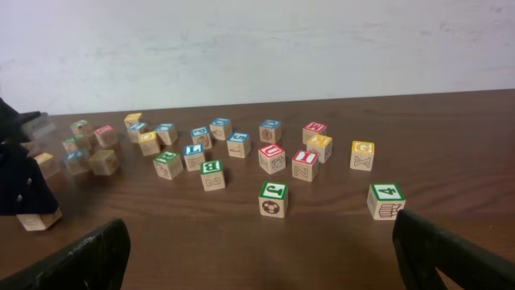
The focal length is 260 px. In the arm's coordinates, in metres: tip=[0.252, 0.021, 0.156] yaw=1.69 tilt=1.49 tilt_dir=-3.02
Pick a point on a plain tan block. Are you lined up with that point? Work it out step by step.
Plain tan block: pixel (35, 221)
Where the gripper would land, going straight down: below the image
Offset right in the image ≈ -0.290 m
Offset up in the image ≈ 0.167 m
Image right, in the arm's axes = (cos(yaw), sin(yaw)) = (cos(1.69), sin(1.69)) = (-0.119, 0.993)
Image up, in the arm's axes = (-sin(yaw), cos(yaw)) = (-0.993, -0.119)
Move = offset right · image right + offset up · image up = -0.290 · (-0.119, 0.993) + 0.167 · (-0.993, -0.119) = (-0.131, -0.308) m
Goal = tip + move = (0.252, 0.021) + (-0.131, -0.308) = (0.121, -0.287) m
Length of the move = √((-0.131)² + (-0.308)²) = 0.335 m
Lined up (within 0.02 m)? 0.335 ≥ 0.02, so no
